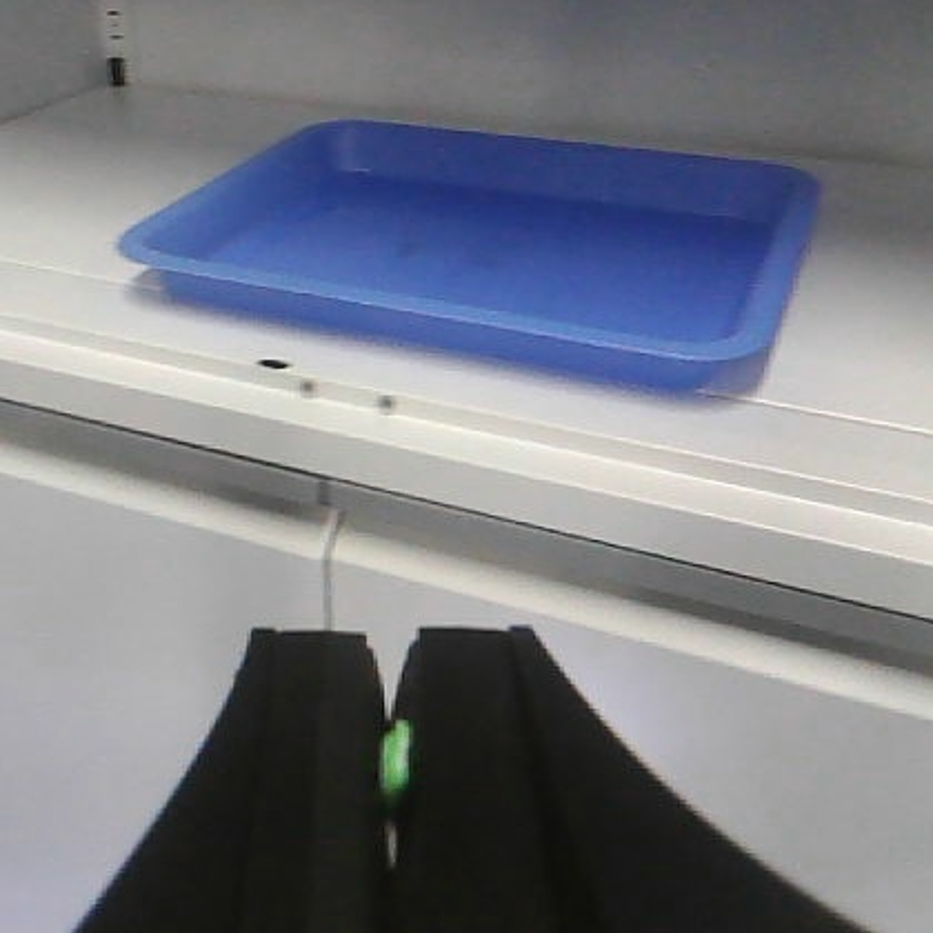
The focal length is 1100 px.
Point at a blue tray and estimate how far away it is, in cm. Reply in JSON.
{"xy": [478, 254], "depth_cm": 61.2}
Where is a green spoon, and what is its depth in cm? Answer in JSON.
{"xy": [398, 758], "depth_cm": 9.7}
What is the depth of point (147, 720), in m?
0.62
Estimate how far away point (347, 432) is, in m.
0.47
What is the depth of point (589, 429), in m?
0.46
